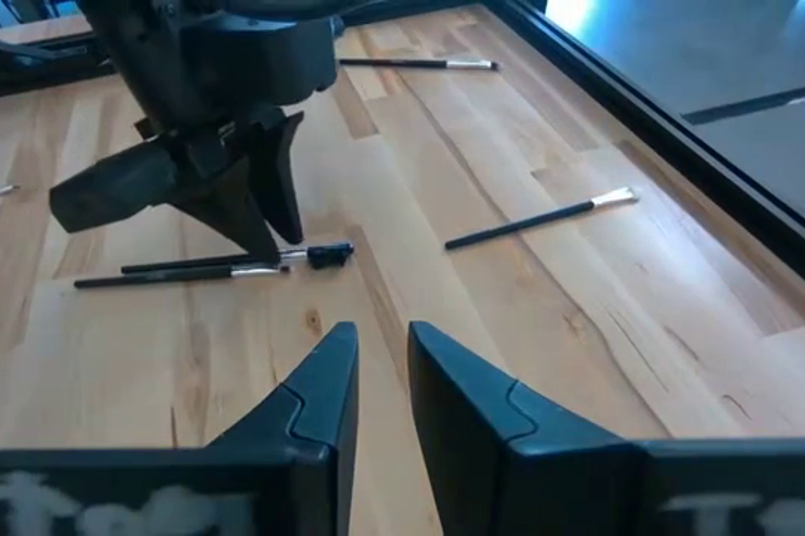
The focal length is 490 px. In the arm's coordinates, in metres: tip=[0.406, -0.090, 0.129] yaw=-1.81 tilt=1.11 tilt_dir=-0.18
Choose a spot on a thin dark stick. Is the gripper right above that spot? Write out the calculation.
Thin dark stick: at (617, 195)
Going straight down, the gripper lands at: (405, 524)
Error right in the image ≈ 0.160 m
Error up in the image ≈ 0.197 m
Image right, in the arm's axes = (cos(yaw), sin(yaw)) = (cos(-1.81), sin(-1.81)) = (-0.237, -0.972)
Image up, in the arm's axes = (-sin(yaw), cos(yaw)) = (0.972, -0.237)
Move = error right * image right + error up * image up = 0.160 * (-0.237, -0.972) + 0.197 * (0.972, -0.237) = (0.154, -0.202) m
Goal = tip + move = (0.406, -0.090) + (0.154, -0.202) = (0.560, -0.292) m
Length of the move = sqrt(0.154^2 + (-0.202)^2) = 0.254 m
Lined up (within 0.02 m)? 0.254 >= 0.02, so no
